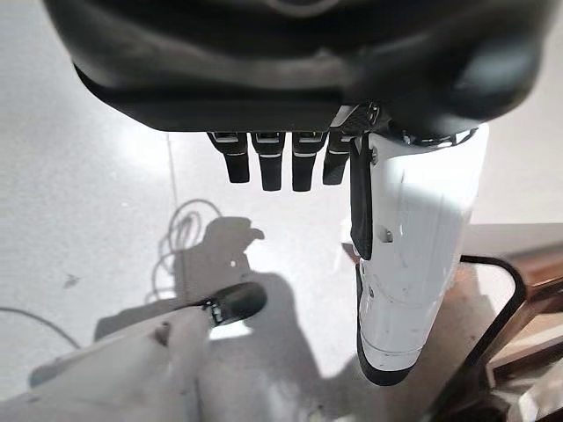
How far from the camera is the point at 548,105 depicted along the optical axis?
0.705 metres

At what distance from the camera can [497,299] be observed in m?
0.572

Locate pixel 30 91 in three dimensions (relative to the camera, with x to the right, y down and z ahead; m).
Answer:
(-0.486, -0.215, 0.535)

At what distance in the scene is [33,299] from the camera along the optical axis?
45.6 cm

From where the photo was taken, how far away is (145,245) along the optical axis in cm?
50.1

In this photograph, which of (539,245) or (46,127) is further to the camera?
(46,127)

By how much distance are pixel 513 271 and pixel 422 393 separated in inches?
14.13

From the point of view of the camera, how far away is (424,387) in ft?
1.648

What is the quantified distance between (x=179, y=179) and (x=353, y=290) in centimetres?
38.6

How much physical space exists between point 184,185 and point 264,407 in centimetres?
40.3

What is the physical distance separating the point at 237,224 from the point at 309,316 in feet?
0.689

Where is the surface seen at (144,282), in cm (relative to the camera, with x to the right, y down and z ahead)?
(-24.5, 12.9, 48.6)

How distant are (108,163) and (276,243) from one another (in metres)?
0.342

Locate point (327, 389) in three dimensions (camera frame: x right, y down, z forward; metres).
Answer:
(0.064, 0.307, 0.480)

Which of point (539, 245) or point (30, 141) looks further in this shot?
point (30, 141)

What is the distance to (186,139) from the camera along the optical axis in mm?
563

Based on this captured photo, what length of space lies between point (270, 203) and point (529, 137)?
0.624 m

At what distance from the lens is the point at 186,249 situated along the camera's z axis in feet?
1.671

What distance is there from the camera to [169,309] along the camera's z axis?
0.480m

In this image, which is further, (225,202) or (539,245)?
(225,202)

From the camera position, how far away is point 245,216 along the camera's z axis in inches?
21.32
